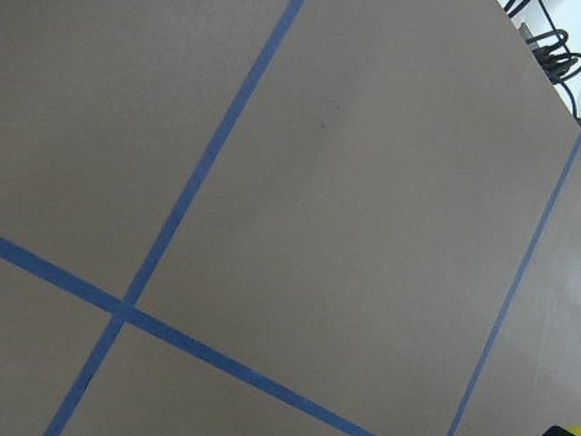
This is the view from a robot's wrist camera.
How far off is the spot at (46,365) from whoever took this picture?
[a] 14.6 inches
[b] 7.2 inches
[a] 14.6 inches
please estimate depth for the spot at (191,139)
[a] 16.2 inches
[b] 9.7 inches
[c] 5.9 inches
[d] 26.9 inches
[a] 16.2 inches
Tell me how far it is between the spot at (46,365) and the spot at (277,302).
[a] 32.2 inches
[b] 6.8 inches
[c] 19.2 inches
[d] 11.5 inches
[b] 6.8 inches
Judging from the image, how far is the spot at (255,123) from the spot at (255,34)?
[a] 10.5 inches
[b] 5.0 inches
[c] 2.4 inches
[c] 2.4 inches
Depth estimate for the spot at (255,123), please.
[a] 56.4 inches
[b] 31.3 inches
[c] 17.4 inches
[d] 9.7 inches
[c] 17.4 inches
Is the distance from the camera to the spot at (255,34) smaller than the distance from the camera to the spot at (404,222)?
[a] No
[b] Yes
[b] Yes
